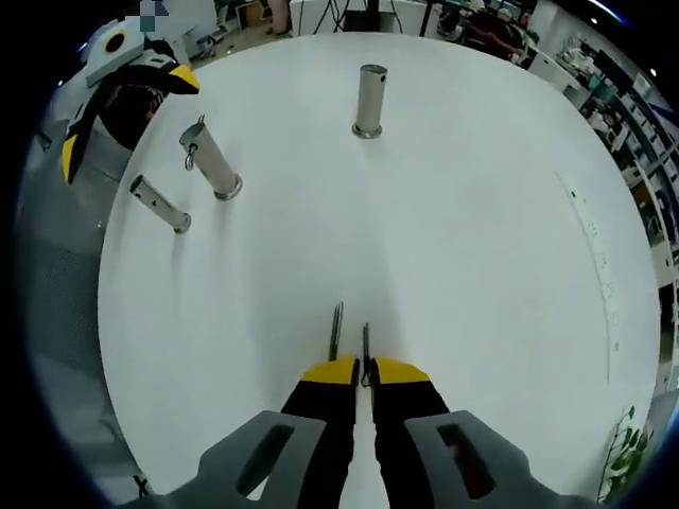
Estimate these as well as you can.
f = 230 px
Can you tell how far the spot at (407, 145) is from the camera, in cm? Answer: 17.7 centimeters.
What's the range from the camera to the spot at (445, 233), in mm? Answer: 152 millimeters.
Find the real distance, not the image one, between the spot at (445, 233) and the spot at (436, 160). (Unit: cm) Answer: 7.2 centimeters.
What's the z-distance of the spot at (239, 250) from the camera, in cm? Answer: 14.3 centimeters.
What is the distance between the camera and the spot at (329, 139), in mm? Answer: 176 millimeters.
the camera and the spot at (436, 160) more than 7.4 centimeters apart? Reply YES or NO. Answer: YES.
